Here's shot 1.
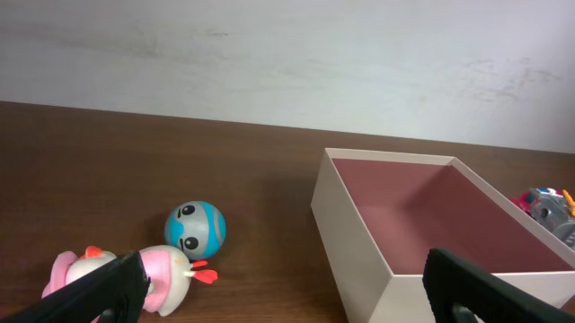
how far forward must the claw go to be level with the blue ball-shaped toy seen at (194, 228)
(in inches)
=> 5.6
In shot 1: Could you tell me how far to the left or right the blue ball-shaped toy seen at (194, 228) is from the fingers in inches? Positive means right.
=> -3.4
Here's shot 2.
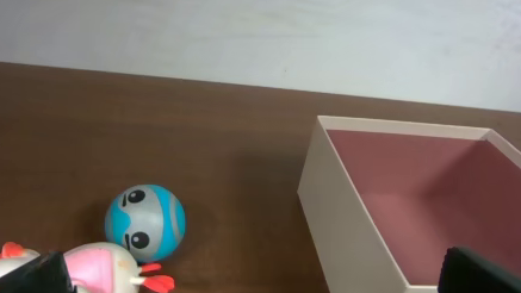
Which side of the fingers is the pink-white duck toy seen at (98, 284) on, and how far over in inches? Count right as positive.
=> -3.8
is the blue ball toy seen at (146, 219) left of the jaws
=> yes
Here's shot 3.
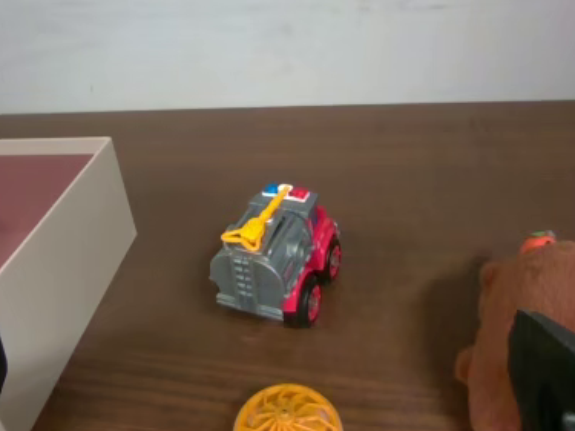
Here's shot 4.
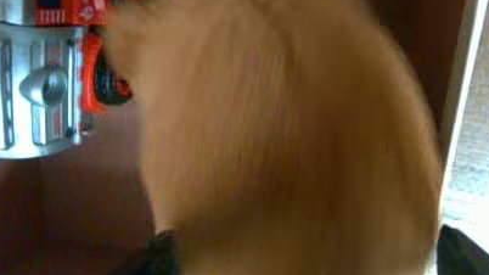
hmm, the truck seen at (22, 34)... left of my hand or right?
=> left
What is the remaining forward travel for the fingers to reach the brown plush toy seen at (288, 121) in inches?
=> 0.7
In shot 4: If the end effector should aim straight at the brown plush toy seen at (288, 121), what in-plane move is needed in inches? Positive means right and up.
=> -0.1, 1.0
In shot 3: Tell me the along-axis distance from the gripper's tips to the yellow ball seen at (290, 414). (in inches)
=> 3.7
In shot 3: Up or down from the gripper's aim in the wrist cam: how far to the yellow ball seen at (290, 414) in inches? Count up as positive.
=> -5.5
